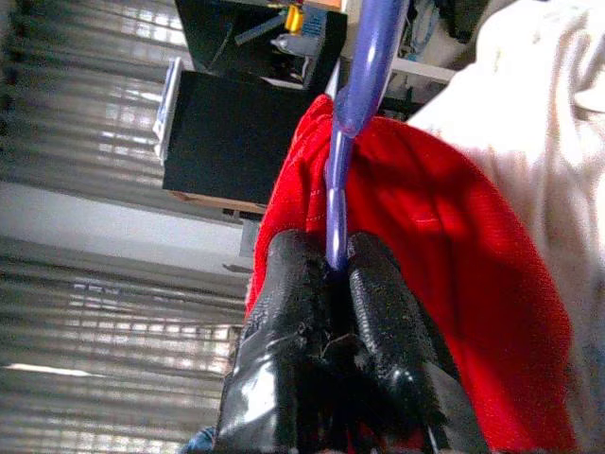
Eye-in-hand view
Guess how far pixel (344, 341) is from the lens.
About 6.2 cm

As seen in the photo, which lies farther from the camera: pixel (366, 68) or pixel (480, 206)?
Pixel (480, 206)

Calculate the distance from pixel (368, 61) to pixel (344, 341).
About 4.6 cm

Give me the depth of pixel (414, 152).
About 13.2 cm

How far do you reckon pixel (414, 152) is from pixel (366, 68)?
About 7.5 cm

